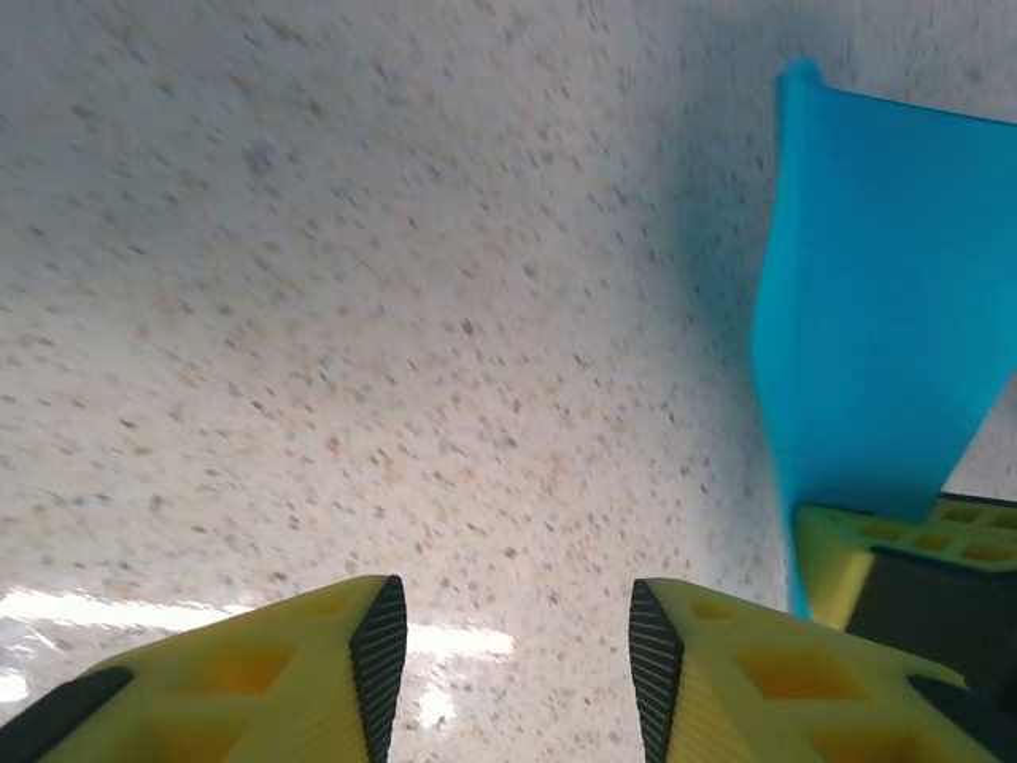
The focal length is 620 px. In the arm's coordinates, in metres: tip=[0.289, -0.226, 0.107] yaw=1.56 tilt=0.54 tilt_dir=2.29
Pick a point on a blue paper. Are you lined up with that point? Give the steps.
Blue paper: pixel (884, 329)
Where the gripper would land: (382, 461)
Error right in the image ≈ 0.129 m
Error up in the image ≈ 0.038 m
Image right, in the arm's axes = (cos(yaw), sin(yaw)) = (cos(1.56), sin(1.56)) = (0.011, 1.000)
Image up, in the arm's axes = (-sin(yaw), cos(yaw)) = (-1.000, 0.011)
Move = error right * image right + error up * image up = 0.129 * (0.011, 1.000) + 0.038 * (-1.000, 0.011) = (-0.037, 0.129) m
Goal = tip + move = (0.289, -0.226) + (-0.037, 0.129) = (0.252, -0.097) m
Length of the move = sqrt((-0.037)^2 + 0.129^2) = 0.134 m
Lined up (within 0.02 m)? 0.134 >= 0.02, so no
